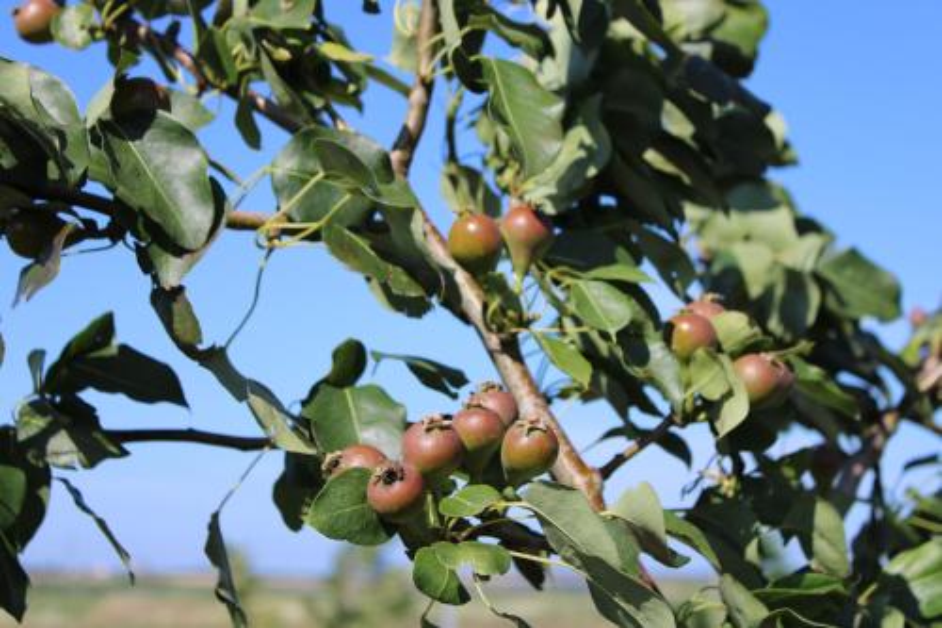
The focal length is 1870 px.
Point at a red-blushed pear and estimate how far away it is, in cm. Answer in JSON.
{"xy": [524, 236], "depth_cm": 101.5}
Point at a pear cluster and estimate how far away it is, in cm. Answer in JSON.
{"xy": [453, 453], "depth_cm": 88.1}
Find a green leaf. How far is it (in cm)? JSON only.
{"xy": [119, 376], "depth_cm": 100.8}
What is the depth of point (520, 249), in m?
1.018
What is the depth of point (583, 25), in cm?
103.9
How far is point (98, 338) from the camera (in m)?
1.011
